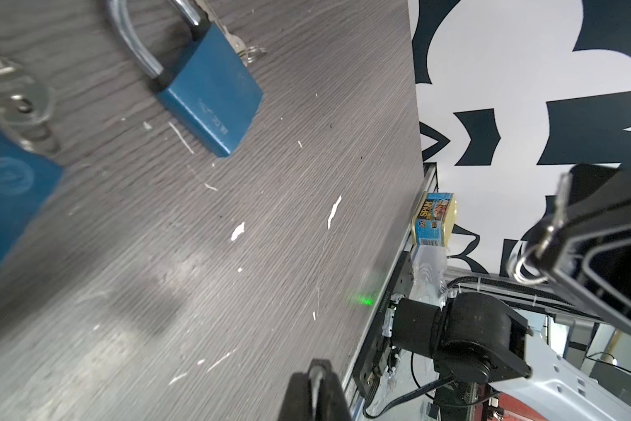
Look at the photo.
From the camera's viewpoint, should the blue padlock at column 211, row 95 be moved right or left to close the sideways gap to the silver key at column 7, row 93?
A: left
B: right
A

Would a robot that believes the silver key at column 7, row 93 is further left than the blue padlock in this view be mistaken?
A: no
B: yes
A

Which wording, closer to or farther from, turns 'the blue padlock is ___ the lens than the silver key at column 7, row 93' into a correct statement?
A: closer to
B: farther from
B

Suppose the lens is sharp at the distance of the silver key at column 7, row 93. Is the blue padlock blurry from being behind the focus or in front of the focus?
A: in front of the focus
B: behind the focus
B

